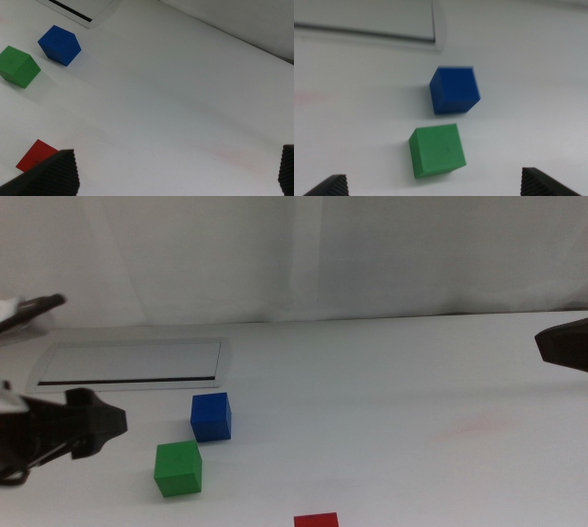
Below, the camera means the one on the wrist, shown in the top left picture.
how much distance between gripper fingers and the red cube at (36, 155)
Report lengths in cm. 34.3
